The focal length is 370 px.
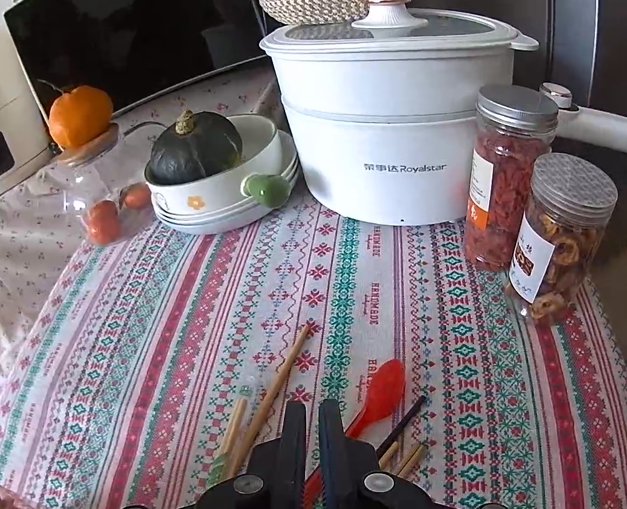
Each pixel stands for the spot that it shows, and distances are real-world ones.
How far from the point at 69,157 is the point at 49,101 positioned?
0.146 m

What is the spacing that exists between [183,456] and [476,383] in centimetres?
20.7

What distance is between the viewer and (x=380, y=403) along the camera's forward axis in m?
0.221

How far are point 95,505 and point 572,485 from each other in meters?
0.327

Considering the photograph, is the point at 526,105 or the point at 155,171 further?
the point at 155,171

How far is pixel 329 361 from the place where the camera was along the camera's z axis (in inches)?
10.04

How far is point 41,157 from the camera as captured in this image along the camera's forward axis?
50.0cm

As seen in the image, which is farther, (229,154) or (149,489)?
(229,154)

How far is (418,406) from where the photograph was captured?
8.54 inches

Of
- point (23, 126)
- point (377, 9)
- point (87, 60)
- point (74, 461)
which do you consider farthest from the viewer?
point (23, 126)

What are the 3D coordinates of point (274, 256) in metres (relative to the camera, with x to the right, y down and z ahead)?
(-0.036, 0.001, 0.344)

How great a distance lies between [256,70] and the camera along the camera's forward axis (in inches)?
21.12

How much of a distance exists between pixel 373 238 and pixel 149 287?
0.222m

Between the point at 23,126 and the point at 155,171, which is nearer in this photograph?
the point at 155,171

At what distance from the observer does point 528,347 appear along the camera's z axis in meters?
0.232

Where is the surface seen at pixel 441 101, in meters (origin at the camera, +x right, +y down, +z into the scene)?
(0.089, -0.112, 0.239)

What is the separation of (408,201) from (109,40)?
443 millimetres

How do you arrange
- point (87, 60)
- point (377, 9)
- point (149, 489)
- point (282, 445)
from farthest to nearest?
1. point (87, 60)
2. point (377, 9)
3. point (149, 489)
4. point (282, 445)

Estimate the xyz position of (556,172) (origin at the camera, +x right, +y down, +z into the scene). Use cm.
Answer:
(14.6, -5.6, 18.9)

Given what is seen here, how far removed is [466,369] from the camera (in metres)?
0.230

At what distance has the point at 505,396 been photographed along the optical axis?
0.210m

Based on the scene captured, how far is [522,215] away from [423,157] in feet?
0.283

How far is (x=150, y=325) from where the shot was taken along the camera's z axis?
308 millimetres
